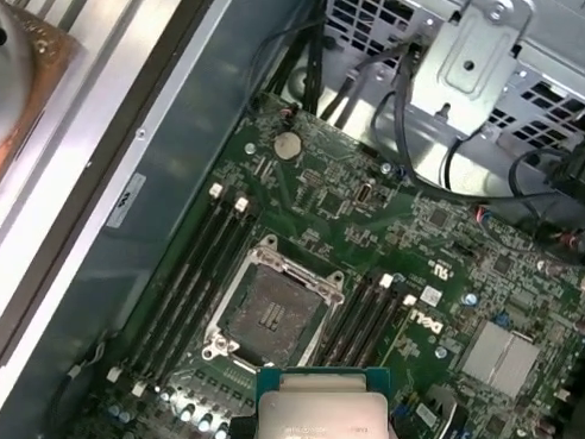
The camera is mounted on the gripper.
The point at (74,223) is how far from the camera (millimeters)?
196 mm
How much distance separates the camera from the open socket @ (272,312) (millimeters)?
339 mm
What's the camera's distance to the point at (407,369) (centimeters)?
33.7 cm
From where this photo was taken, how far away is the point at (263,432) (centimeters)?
14.9 cm
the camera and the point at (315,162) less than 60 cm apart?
yes
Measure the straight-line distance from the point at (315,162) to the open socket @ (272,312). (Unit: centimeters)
11.4 cm
